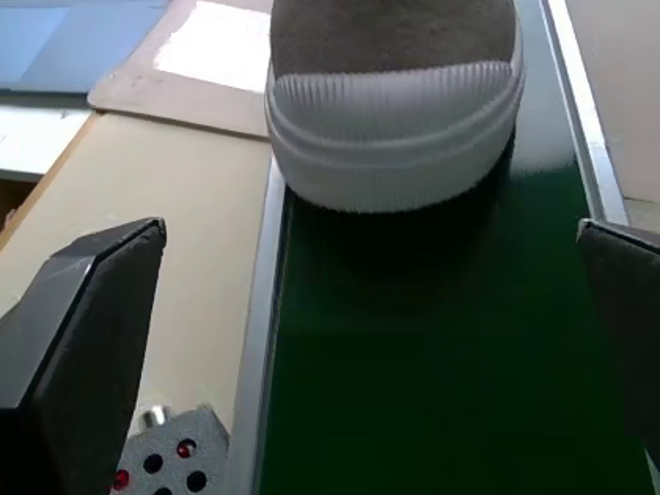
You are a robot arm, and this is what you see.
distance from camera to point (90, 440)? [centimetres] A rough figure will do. It's roughly 7cm from the lens.
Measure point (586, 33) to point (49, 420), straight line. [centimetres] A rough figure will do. Approximately 29cm.
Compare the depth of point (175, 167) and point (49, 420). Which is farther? Looks like point (175, 167).
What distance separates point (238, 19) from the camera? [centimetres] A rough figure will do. It's 30cm away.
